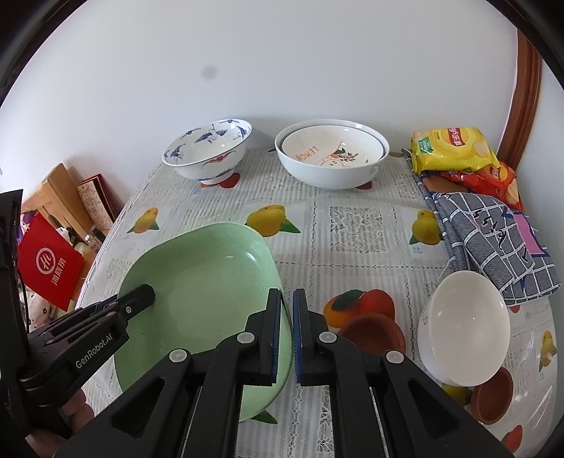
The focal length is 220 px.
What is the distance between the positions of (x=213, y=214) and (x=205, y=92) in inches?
11.39

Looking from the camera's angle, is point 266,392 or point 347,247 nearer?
point 266,392

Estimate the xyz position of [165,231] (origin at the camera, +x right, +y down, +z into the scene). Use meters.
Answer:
(-0.209, -0.016, 0.334)

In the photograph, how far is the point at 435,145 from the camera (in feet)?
1.01

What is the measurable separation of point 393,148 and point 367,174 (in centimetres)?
22.6

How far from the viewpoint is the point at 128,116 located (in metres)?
0.40

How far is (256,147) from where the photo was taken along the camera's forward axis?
1.561 feet

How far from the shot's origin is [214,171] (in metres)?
0.34

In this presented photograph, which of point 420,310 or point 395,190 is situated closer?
point 420,310

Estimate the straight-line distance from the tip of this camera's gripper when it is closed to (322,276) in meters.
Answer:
0.14

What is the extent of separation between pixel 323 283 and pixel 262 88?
39.7 cm

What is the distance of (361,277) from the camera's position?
0.828 feet

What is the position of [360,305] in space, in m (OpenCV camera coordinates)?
(0.084, 0.074, 0.231)

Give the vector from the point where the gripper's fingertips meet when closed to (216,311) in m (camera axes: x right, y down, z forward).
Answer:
(-0.055, 0.019, 0.027)

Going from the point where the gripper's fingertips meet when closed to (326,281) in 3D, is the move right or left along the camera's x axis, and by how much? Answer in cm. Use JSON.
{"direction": "right", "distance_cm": 4.7}

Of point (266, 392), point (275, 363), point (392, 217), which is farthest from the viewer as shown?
point (392, 217)

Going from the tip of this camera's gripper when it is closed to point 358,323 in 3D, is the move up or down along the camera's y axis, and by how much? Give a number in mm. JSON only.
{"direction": "down", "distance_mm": 45}

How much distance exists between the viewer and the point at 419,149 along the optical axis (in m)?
0.33

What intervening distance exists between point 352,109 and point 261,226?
0.32 meters

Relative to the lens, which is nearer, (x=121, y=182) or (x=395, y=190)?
(x=395, y=190)

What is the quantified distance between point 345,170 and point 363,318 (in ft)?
0.63

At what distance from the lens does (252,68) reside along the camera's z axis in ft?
1.10

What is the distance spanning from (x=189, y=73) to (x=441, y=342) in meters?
0.64

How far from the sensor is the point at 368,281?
9.76 inches

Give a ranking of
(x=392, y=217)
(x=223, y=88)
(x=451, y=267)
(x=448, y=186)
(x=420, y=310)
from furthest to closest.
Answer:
(x=223, y=88)
(x=448, y=186)
(x=392, y=217)
(x=451, y=267)
(x=420, y=310)

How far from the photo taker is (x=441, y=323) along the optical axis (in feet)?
0.65

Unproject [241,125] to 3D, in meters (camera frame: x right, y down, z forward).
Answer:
(-0.091, -0.235, 0.394)
